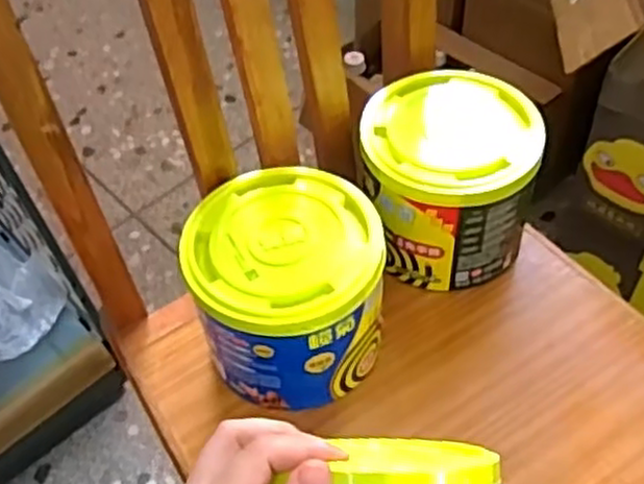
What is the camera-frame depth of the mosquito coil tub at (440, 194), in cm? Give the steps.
Opposite edges: (448, 69), (448, 290)
Actual size parallel to the image plane ≈ 17.5 cm
Size in pixels = 290 − 69 = 221 px
Focal length ≈ 760 px
Depth = focal length × actual size / size in pixels = 760 × 17.5 / 221 = 60.2 cm
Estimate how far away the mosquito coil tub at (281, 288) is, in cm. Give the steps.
Opposite edges: (290, 166), (290, 410)
Actual size parallel to the image plane ≈ 17.7 cm
Size in pixels = 410 − 166 = 244 px
Depth = focal length × actual size / size in pixels = 760 × 17.7 / 244 = 55.1 cm
